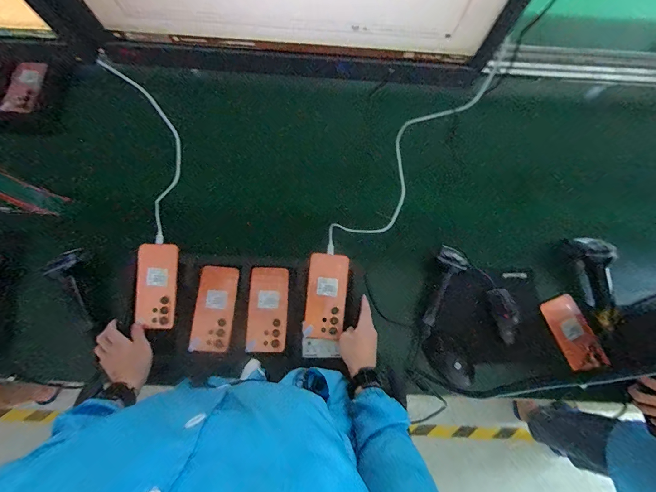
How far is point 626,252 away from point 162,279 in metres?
0.93

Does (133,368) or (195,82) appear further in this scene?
(133,368)

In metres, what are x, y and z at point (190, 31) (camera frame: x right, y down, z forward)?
(-0.123, -0.192, 0.295)

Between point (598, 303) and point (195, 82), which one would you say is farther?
point (598, 303)

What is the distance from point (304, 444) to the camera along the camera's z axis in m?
0.34

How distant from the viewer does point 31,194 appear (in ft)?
2.37

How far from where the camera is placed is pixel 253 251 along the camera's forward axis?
0.69 metres

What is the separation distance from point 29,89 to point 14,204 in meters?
0.30

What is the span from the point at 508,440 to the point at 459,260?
1007mm

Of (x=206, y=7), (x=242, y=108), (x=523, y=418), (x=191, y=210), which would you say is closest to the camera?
(x=206, y=7)

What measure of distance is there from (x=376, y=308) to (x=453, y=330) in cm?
15.9

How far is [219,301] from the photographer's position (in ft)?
2.21

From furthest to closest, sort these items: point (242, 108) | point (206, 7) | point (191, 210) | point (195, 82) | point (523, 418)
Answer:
point (523, 418)
point (191, 210)
point (242, 108)
point (195, 82)
point (206, 7)

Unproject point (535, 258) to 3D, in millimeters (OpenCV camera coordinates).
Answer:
(449, 28, 716)

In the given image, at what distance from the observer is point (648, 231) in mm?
636

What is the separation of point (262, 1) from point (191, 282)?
21.27 inches

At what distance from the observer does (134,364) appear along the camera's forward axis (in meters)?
0.59

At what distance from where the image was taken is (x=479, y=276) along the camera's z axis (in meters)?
0.66

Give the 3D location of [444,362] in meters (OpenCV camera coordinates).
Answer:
(0.234, 0.233, 0.662)

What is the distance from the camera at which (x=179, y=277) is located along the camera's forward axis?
2.207 feet

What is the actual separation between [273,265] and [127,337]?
30.5 centimetres

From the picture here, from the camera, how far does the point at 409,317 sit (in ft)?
2.26
